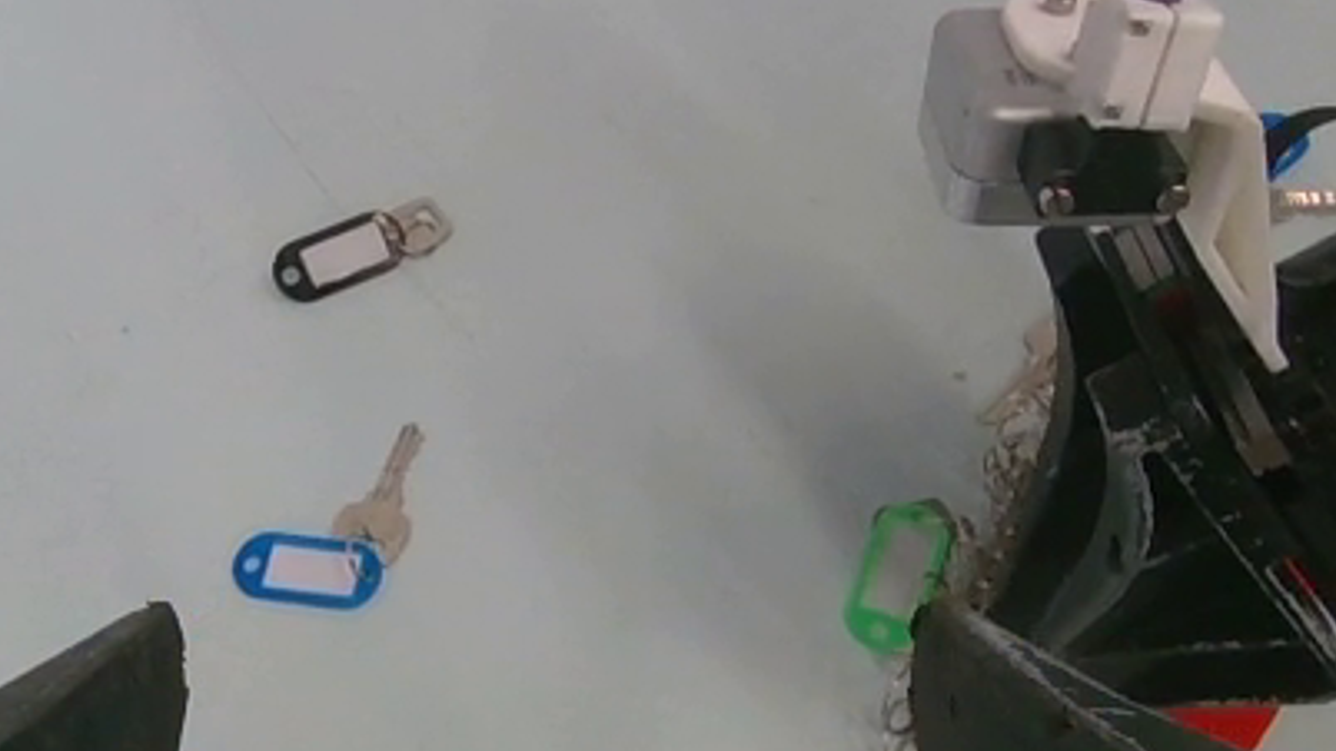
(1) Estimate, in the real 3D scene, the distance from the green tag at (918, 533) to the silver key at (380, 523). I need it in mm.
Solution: 167 millimetres.
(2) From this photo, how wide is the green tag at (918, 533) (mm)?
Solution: 24 millimetres.
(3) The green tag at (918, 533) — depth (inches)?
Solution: 15.6 inches.
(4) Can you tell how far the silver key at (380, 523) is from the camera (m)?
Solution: 0.414 metres.
